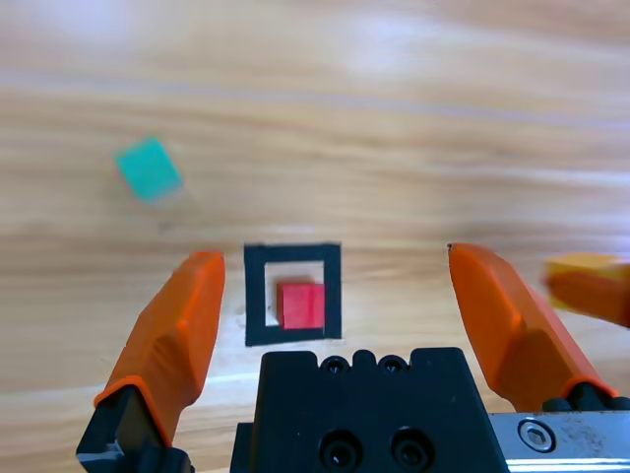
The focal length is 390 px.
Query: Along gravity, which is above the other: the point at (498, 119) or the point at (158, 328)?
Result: the point at (158, 328)
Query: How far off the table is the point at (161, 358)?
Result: around 0.30 m
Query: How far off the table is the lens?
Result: around 0.40 m
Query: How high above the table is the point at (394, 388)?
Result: around 0.33 m
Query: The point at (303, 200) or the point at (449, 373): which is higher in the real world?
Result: the point at (449, 373)
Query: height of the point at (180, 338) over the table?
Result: around 0.30 m
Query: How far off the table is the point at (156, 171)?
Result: around 0.04 m
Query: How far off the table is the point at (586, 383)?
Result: around 0.33 m
